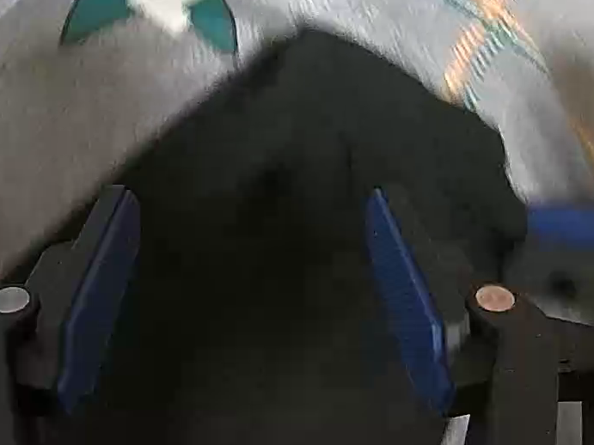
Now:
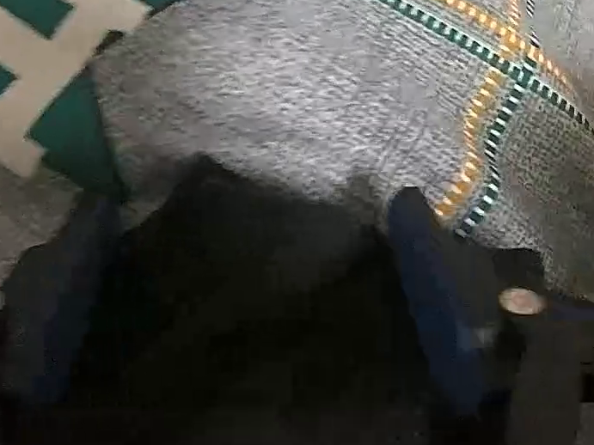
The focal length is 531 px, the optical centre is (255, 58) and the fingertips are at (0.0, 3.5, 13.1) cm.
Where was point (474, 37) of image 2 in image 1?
[466, 4]
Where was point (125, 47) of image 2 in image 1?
out of view
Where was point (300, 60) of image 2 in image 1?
out of view
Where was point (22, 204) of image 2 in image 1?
[172, 50]
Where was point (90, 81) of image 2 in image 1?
out of view
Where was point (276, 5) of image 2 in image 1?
out of view
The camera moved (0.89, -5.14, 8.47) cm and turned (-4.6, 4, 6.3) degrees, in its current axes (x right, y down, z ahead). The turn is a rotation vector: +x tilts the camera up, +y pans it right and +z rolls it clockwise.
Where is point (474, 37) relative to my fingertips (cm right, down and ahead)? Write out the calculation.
Match in image 1: (466, 4)
Lens distortion: significant, but it mostly cancels in the depth
Without the rotation = (466, 4) rotated by (4.6, -4, -6.3) degrees = (417, -58)
Shift in y = -58 - 37 = -95 px
Pixels from centre = -58 - 58 = -116 px
Depth = (focal length * move down - pixels from centre * move ahead) / shift = (531 * (-5.14) - (-116) * 8.47) / (-95) = (-2729.34 - (-982.52)) / (-95) = -1746.82 / (-95) = 18.4 cm
Right of the camera: about 8.1 cm
Down from the camera: about -0.8 cm
Offset = (right, down, depth) - fingertips = (8.1, -0.8, 18.4) - (0.0, 3.5, 13.1) = (8.1, -4.3, 5.3) cm
Between the fingers? no
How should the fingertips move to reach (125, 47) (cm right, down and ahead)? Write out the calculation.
Match in image 1: out of view, so can't triangulate
Estimated depth: about 14.6 cm
Right of the camera = (x - centre x) * depth / focal length = (125 - 255) * 14.6 / 531 = -3.6 cm
Down from the camera = (y - centre y) * depth / focal length = (47 - 58) * 14.6 / 531 = -0.3 cm
Offset = (right, down, depth) - fingertips = (-3.6, -0.3, 14.6) - (0.0, 3.5, 13.1) = (-3.6, -3.8, 1.5) cm
Between the fingers? no
